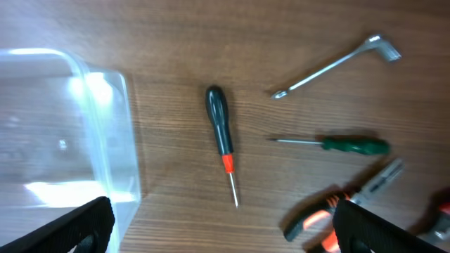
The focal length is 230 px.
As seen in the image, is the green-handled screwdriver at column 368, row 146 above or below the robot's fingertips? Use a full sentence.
The green-handled screwdriver at column 368, row 146 appears above the robot's fingertips in the image.
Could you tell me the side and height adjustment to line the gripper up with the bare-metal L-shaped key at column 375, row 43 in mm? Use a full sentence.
The end effector points straight at the bare-metal L-shaped key at column 375, row 43 after shifting 158 millimeters to the right and 52 millimeters up.
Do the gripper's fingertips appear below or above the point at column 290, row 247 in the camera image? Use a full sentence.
The gripper's fingertips appear above the point at column 290, row 247 in the camera image.
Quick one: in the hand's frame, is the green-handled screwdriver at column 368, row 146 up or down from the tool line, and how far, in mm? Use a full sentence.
The up/down move of the end effector in its own frame that lines it up with the green-handled screwdriver at column 368, row 146 is 54 millimeters down.
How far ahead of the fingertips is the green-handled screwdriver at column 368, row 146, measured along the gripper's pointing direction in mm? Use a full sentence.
The forward offset of the green-handled screwdriver at column 368, row 146 from the gripper's fingertips along the approach axis is 148 millimeters.
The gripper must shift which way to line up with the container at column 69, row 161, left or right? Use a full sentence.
To line up with the container at column 69, row 161, the gripper must shift left.
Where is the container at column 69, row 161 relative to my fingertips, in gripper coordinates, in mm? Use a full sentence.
Measured from the fingertips in the end effector's frame, the container at column 69, row 161 lies 185 millimeters to the left, 81 millimeters down and 155 millimeters forward.
